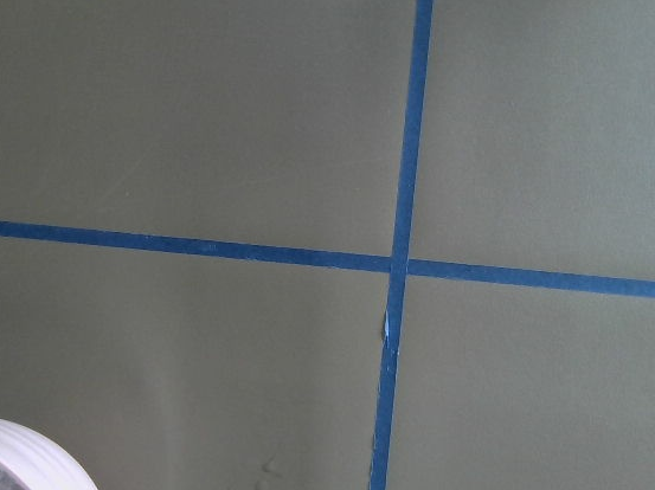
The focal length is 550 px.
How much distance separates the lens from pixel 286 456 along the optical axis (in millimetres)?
347

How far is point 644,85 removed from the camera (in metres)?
0.329

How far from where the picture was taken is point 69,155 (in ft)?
1.177

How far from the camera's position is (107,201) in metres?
0.357

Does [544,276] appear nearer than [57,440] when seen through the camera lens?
Yes

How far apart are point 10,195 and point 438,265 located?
28.2cm

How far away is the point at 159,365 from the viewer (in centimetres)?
35.4

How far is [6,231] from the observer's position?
36.3 cm

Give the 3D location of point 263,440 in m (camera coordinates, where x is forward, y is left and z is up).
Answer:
(0.348, 0.041, -0.124)

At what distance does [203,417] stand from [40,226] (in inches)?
6.43

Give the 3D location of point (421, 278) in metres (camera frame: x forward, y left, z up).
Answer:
(0.340, -0.058, -0.021)

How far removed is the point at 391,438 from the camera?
34.2 cm

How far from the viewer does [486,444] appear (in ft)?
1.107

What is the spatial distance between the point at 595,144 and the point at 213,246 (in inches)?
9.63

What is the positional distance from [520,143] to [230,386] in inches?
9.32

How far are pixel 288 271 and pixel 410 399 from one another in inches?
4.35

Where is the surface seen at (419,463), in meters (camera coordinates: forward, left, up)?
(0.341, -0.058, -0.136)

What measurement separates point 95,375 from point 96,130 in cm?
15.9

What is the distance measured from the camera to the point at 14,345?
1.187 ft
